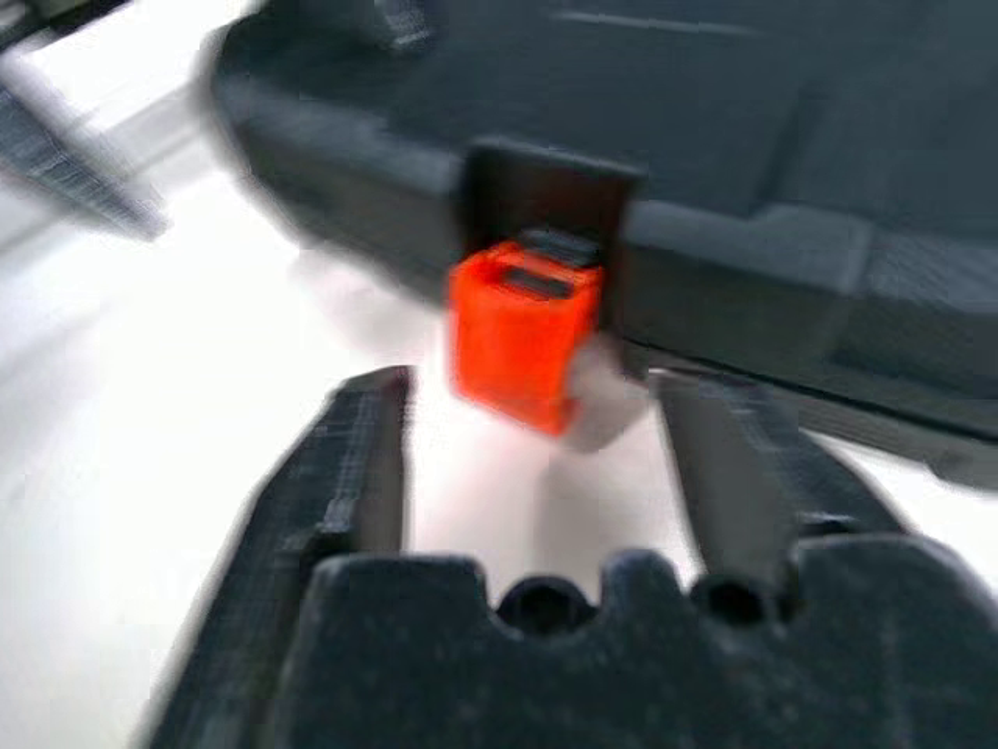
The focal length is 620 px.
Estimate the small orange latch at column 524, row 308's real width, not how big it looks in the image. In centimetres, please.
About 2.8 cm, judging by the image.
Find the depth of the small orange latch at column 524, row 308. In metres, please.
Its depth is about 0.125 m.
